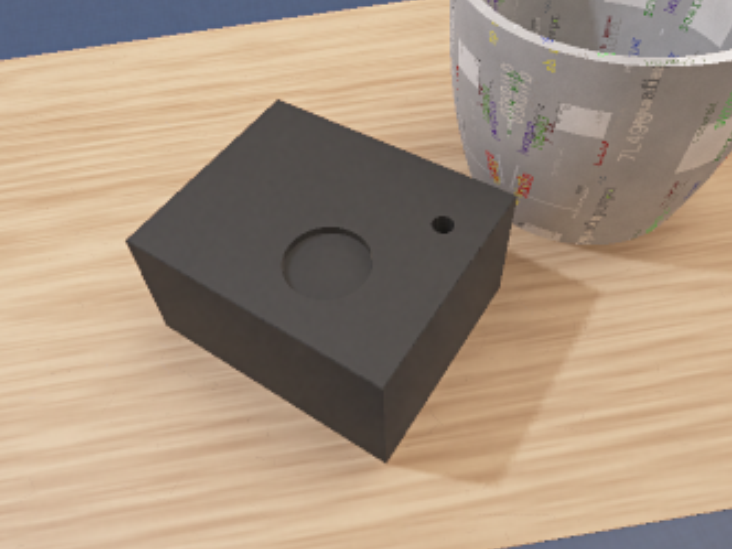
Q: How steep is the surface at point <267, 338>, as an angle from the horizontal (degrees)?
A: 90°
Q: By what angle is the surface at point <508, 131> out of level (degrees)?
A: 84°
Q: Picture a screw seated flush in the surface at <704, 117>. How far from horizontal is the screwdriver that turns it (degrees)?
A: 3°
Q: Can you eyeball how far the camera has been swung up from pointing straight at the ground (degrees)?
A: 36°
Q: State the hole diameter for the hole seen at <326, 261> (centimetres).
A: 3.4cm
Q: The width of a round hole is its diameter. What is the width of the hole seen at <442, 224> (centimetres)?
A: 0.9cm
